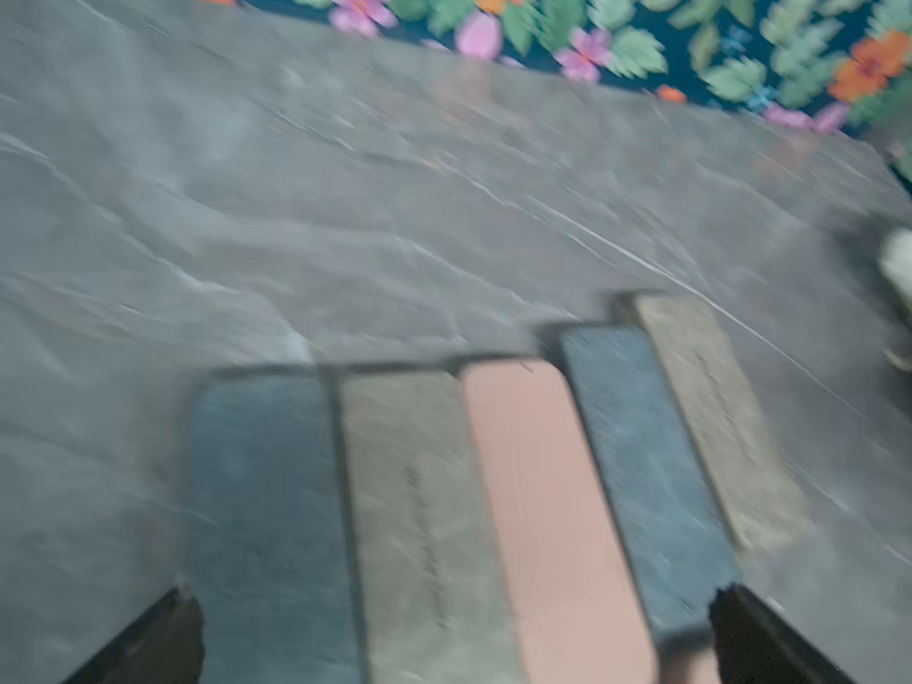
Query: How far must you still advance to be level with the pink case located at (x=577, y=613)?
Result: 0.095m
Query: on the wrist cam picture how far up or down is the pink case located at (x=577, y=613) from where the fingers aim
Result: 0.138m down
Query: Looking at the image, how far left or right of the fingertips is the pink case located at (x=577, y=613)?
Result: 0.048m right
